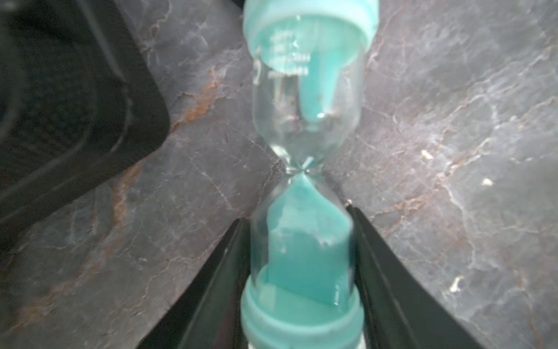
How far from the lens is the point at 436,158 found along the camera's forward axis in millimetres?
103

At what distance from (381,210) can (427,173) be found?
0.103 ft

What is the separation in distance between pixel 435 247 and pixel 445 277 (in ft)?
0.045

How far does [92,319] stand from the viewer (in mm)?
86

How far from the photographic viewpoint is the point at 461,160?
4.09 inches

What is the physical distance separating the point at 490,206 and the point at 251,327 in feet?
0.425

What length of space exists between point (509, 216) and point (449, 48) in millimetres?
89

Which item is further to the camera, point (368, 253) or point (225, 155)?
point (225, 155)

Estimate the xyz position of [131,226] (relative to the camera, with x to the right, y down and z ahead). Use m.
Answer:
(-0.069, 0.026, 0.091)

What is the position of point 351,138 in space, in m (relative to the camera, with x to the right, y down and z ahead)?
(0.038, -0.015, 0.103)

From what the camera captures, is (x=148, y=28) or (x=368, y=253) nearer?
(x=368, y=253)

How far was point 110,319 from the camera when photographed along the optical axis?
0.283 feet

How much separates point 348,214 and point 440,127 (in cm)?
7.3

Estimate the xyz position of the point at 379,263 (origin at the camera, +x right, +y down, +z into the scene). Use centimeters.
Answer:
(3.3, 2.9, 6.3)

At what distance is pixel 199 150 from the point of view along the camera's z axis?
0.321ft

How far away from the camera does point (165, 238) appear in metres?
0.092

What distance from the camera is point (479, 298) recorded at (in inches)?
3.75

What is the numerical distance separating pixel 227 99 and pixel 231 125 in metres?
0.014

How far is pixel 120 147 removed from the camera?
0.089 m

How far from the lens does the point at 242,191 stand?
0.318ft
